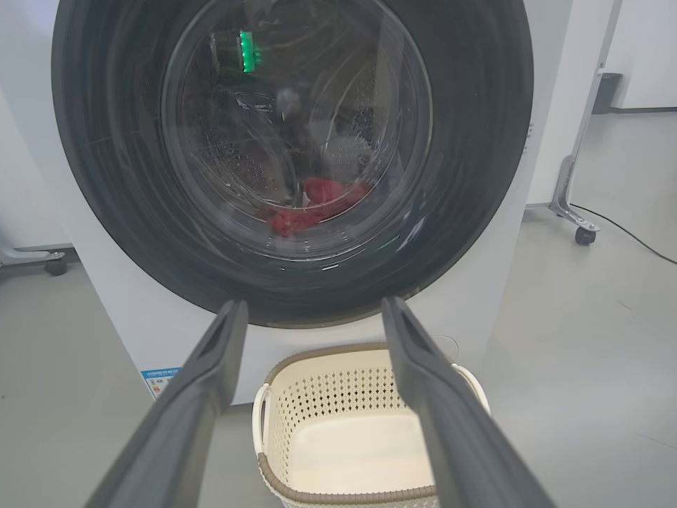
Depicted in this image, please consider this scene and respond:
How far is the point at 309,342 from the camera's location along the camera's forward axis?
1.751 ft

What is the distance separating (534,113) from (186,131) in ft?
1.289

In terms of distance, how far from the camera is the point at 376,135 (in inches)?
17.83

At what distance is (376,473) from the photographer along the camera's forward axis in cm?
49.9

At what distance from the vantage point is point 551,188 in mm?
1162

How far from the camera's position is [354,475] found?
19.53 inches

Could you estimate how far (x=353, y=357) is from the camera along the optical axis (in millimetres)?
546

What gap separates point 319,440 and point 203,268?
33.4cm

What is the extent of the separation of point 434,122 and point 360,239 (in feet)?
0.535

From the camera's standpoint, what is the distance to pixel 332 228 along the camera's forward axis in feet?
1.512

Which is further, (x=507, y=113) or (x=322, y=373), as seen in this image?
(x=322, y=373)

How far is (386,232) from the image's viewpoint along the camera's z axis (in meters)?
0.449

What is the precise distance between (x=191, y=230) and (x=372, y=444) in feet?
1.411

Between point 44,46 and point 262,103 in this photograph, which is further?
point 262,103

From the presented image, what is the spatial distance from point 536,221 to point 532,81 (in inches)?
40.40

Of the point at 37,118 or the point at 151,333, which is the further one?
the point at 151,333

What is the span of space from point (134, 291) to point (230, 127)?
0.849 feet

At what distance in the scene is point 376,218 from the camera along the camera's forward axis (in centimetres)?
45.6

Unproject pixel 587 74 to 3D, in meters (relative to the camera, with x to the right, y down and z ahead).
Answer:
(0.682, -0.494, 0.994)

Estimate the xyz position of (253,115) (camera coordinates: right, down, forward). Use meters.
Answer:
(-0.105, -0.171, 0.424)

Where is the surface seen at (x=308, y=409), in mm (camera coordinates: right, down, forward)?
(-51, 266, 572)
